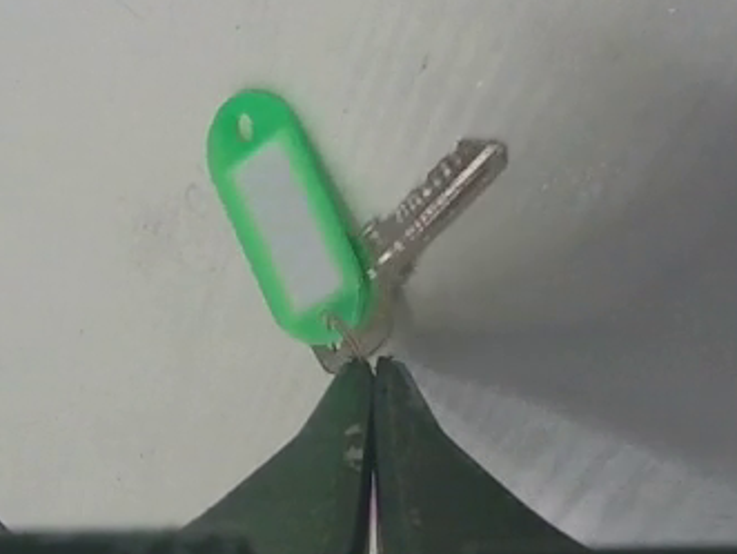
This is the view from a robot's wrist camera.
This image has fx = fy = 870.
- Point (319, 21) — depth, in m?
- 0.148m
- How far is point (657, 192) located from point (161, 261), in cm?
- 11.0cm
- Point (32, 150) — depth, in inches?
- 8.1in
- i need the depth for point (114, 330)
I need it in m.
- 0.207m
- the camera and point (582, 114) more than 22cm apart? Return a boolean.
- false
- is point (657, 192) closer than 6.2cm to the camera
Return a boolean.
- false
